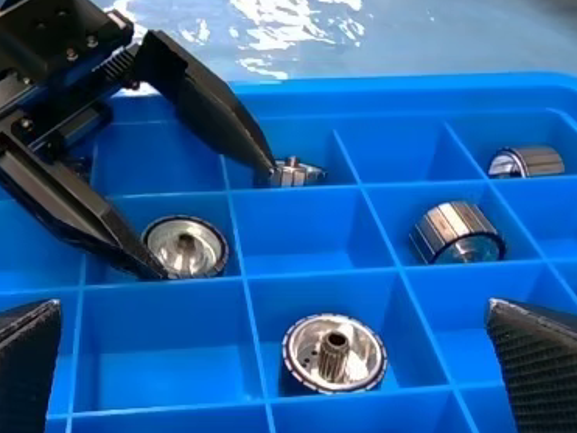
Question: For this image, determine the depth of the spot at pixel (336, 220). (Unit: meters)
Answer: 0.254 meters

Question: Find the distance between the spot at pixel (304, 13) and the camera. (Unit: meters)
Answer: 0.503 meters

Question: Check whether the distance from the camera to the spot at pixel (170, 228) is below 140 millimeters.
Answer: no

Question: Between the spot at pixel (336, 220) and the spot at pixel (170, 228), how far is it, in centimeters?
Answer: 6.9 centimeters

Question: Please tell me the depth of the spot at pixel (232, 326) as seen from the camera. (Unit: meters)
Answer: 0.213 meters

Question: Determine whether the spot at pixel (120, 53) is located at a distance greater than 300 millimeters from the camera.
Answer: no

